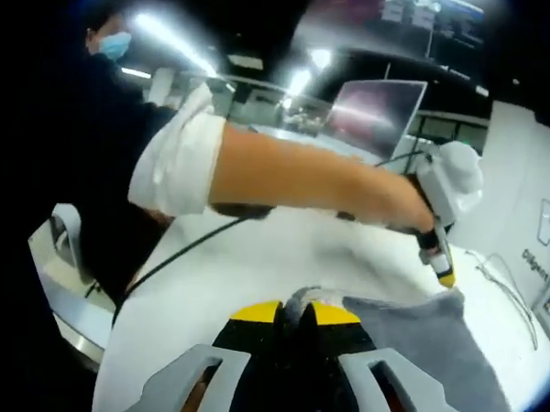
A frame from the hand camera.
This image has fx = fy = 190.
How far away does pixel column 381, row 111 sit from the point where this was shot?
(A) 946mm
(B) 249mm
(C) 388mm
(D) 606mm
C
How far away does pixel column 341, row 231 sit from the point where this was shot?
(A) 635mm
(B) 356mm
B
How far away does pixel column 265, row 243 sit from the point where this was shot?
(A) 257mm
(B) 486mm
A
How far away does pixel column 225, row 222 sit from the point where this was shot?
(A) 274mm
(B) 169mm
A
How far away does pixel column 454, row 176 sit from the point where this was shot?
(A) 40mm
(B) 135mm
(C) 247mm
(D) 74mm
B
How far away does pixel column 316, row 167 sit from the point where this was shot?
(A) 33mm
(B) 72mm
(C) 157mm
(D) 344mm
C
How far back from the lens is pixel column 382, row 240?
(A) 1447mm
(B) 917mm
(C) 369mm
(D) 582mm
C
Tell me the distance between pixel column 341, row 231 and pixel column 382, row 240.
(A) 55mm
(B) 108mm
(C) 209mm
B
